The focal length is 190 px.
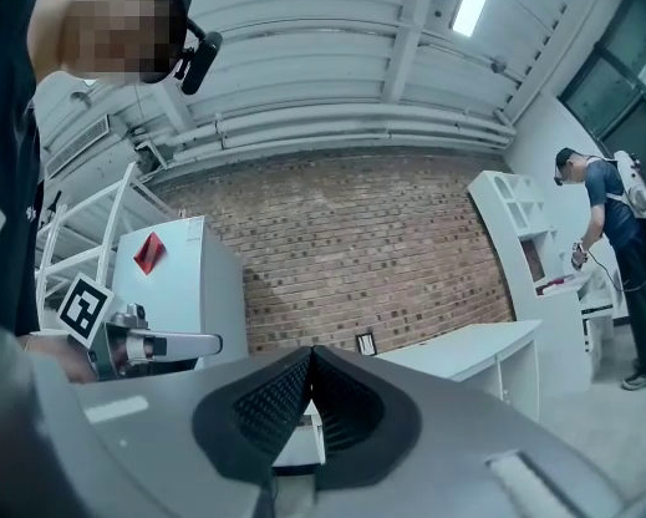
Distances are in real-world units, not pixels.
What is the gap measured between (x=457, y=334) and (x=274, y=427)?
144.5 centimetres

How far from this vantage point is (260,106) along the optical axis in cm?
146.1

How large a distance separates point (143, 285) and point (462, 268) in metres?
2.051

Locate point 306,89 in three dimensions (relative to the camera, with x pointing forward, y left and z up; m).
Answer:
(1.395, 0.137, 1.598)

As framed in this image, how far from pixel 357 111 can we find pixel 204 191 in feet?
4.990

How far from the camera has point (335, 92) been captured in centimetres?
147.5

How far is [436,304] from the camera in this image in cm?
126.2

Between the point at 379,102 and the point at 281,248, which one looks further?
the point at 379,102

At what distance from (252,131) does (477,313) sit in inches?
95.60

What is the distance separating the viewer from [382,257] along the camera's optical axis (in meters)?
1.362

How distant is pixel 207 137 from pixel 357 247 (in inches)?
64.65

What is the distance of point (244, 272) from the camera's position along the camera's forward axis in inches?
50.49

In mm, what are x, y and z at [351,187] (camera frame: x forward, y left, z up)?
(1548, -249, 616)

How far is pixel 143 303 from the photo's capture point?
58.3 centimetres

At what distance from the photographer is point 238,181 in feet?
5.045

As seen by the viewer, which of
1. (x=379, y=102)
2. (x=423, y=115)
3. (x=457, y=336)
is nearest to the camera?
(x=457, y=336)

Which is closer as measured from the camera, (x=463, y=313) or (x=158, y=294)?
(x=158, y=294)

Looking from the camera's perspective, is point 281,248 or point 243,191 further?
point 243,191

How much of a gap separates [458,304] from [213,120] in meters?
2.764

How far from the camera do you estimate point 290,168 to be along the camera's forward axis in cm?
159.4

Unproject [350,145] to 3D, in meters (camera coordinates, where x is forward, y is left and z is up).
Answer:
(1.721, -0.285, 1.153)

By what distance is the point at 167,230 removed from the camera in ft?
2.241

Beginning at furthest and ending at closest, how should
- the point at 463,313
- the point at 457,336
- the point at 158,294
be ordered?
the point at 463,313 > the point at 457,336 > the point at 158,294
